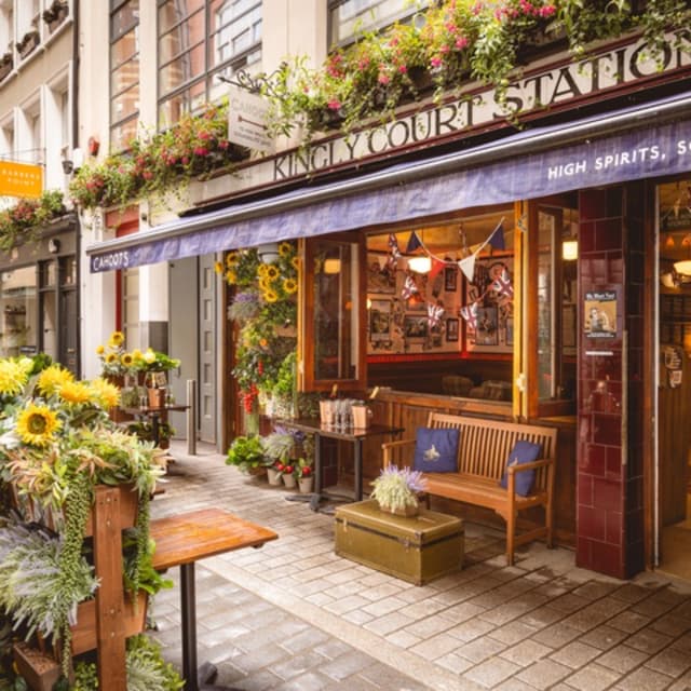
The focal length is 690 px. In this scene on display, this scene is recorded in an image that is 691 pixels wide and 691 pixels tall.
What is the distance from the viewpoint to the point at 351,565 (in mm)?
5391

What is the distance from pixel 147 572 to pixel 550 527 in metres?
3.89

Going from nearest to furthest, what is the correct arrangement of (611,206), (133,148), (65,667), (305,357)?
1. (65,667)
2. (611,206)
3. (305,357)
4. (133,148)

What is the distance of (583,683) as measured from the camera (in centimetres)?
361

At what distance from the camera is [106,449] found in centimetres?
272

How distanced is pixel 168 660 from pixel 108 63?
11235 mm

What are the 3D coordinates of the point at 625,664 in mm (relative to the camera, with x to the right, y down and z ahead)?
(1554, 1769, 3818)

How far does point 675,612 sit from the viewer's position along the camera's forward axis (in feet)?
14.7

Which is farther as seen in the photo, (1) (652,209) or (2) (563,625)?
(1) (652,209)

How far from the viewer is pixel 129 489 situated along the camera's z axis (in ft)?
8.94

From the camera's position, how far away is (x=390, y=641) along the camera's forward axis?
4070 millimetres

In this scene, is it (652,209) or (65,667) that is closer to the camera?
(65,667)

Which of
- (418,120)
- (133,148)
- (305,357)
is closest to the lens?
(418,120)

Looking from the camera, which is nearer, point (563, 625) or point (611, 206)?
point (563, 625)

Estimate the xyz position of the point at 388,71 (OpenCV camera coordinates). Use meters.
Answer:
(0.38, -2.47, 6.21)

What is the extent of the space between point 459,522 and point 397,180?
2.57 m

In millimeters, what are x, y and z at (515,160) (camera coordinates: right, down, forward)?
(1039, -1131, 4207)

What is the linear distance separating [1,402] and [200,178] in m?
6.17

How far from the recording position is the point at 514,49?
5188mm

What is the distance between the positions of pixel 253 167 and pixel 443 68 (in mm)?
3288

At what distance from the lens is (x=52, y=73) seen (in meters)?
13.8

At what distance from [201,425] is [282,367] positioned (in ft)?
12.4

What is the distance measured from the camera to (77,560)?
8.48 feet
